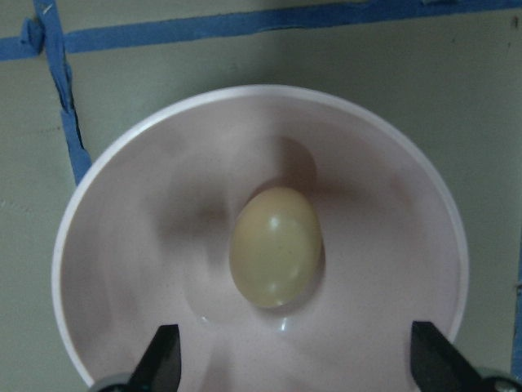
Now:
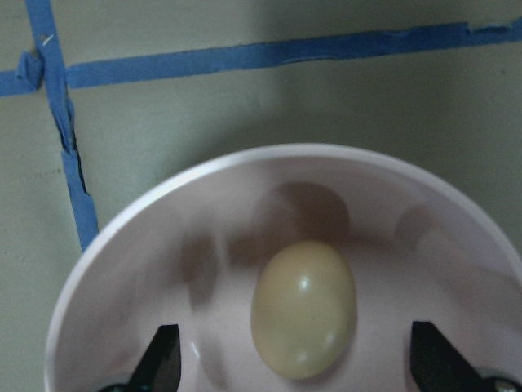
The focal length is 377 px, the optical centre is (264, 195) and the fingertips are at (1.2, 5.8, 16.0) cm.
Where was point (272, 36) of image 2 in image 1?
[248, 6]
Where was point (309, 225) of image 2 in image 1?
[282, 178]
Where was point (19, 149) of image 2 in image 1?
[23, 108]
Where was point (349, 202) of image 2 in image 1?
[316, 155]
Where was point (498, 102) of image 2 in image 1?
[449, 68]
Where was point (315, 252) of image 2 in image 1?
[285, 198]
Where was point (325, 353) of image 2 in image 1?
[292, 281]
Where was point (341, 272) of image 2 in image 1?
[307, 212]
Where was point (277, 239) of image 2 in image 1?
[254, 191]
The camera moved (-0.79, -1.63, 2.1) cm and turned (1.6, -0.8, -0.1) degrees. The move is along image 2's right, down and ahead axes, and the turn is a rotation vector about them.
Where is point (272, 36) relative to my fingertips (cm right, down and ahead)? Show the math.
In image 1: (248, 6)
Lens distortion: small
Without the rotation = (248, 6) rotated by (-1.6, 0.8, 0.1) degrees = (254, 19)
Shift in x = 254 − 272 = -18 px
Pixels from centre = 254 − 264 = -10 px
Depth = (focal length × move right − pixels from centre × move ahead) / shift = (377 × (-0.79) − (-10) × 2.1) / (-18) = (-297.83 − (-21)) / (-18) = -276.83 / (-18) = 15.4 cm
Right of the camera = (x − centre x) × depth / focal length = (272 − 264) × 15.4 / 377 = 0.3 cm
Down from the camera = (y − centre y) × depth / focal length = (36 − 195) × 15.4 / 377 = -6.5 cm
From the fingertips = (right, down, depth) − fingertips = (0.3, -6.5, 15.4) − (1.2, 5.8, 16.0) = (-0.9, -12.3, -0.6) cm
Is that point where the fingertips would close? no
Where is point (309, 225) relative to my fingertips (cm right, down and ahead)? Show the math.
In image 1: (282, 178)
Lens distortion: small
Without the rotation = (282, 178) rotated by (-1.6, 0.8, 0.1) degrees = (287, 189)
Shift in y = 189 − 225 = -36 px
Pixels from centre = 189 − 195 = -6 px
Depth = (focal length × move down − pixels from centre × move ahead) / shift = (377 × (-1.63) − (-6) × 2.1) / (-36) = (-614.51 − (-12.6)) / (-36) = -601.91 / (-36) = 16.7 cm
Right of the camera = (x − centre x) × depth / focal length = (309 − 264) × 16.7 / 377 = 2.0 cm
Down from the camera = (y − centre y) × depth / focal length = (225 − 195) × 16.7 / 377 = 1.3 cm
From the fingertips = (right, down, depth) − fingertips = (2.0, 1.3, 16.7) − (1.2, 5.8, 16.0) = (0.8, -4.5, 0.7) cm
Is that point where the fingertips would close? no
